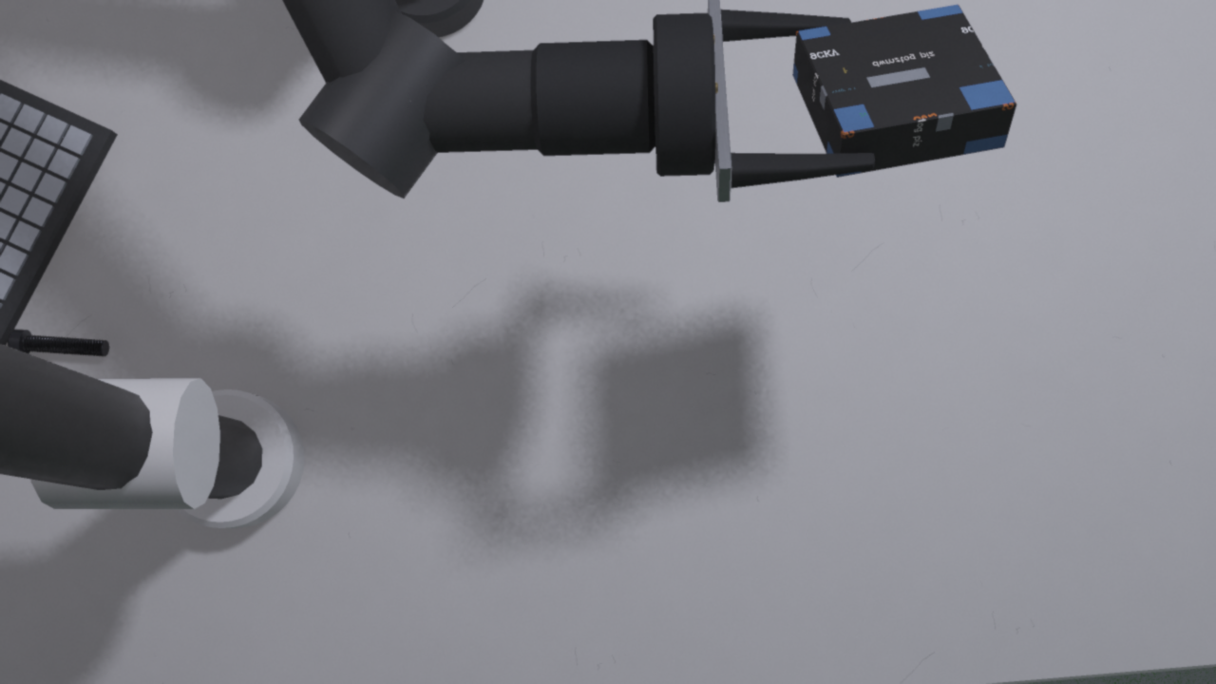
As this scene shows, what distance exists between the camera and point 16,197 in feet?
2.820

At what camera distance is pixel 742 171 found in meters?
0.552

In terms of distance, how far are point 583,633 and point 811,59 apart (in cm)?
42.3

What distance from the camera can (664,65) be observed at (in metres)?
0.554

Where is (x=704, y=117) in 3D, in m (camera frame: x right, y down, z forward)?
(0.044, -0.102, 0.557)

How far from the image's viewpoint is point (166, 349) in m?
0.858

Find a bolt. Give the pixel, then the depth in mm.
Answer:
(56,344), 846 mm

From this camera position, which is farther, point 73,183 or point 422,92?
point 73,183

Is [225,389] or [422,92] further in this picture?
[225,389]

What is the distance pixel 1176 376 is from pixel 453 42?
1.821 ft

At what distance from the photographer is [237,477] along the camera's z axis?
0.771 meters

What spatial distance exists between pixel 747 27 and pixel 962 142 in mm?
123

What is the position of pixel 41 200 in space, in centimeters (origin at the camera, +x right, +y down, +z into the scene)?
(-39.7, -9.9, 85.9)

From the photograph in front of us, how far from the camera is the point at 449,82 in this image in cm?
57.4

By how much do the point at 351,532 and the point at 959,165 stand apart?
19.38 inches

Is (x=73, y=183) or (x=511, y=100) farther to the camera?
(x=73, y=183)

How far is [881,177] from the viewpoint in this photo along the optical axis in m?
0.861

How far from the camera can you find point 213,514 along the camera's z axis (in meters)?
0.805
